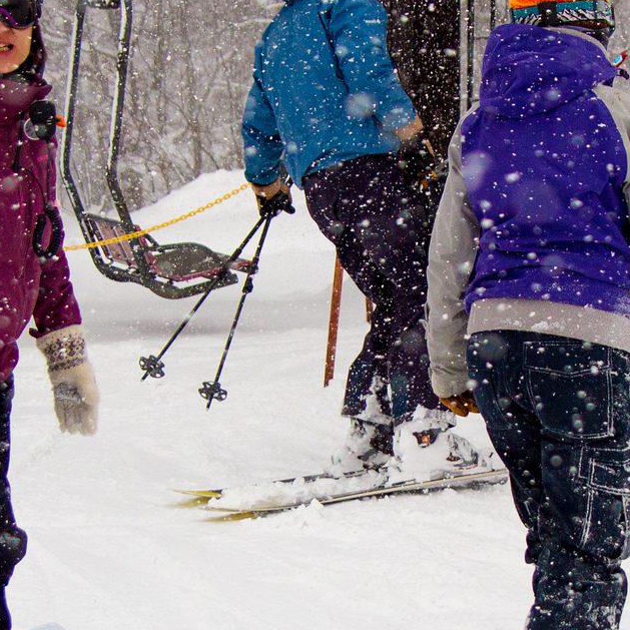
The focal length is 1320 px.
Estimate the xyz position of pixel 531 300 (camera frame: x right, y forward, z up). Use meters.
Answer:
(0.46, 2.84, 0.03)

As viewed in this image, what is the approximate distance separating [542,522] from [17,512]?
9.21 ft

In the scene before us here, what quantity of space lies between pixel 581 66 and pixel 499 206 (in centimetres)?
35

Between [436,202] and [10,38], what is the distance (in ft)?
10.6

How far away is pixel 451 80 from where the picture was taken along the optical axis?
7.75 meters

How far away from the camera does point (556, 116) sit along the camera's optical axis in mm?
2889

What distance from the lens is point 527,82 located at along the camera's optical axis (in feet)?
9.59

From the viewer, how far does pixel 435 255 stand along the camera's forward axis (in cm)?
316

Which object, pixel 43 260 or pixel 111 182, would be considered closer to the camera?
pixel 43 260

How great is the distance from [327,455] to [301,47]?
1921 millimetres

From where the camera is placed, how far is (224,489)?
530cm

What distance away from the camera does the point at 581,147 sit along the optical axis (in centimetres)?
284

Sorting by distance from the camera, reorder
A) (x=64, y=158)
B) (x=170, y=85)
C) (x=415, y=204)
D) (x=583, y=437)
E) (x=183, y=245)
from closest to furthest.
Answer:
(x=583, y=437) < (x=415, y=204) < (x=64, y=158) < (x=183, y=245) < (x=170, y=85)

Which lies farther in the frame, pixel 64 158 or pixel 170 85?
pixel 170 85

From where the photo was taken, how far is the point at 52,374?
329cm

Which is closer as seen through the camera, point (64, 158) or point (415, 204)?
point (415, 204)

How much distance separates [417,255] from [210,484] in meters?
1.36

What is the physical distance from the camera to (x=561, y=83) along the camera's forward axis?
2894 mm

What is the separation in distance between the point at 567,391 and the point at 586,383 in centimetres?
4

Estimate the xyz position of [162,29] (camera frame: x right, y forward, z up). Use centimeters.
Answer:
(-340, 2947, 638)

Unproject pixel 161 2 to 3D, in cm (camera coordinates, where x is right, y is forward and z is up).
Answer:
(-341, 2932, 694)

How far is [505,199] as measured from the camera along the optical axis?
2.92m

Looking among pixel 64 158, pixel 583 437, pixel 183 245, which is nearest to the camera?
pixel 583 437
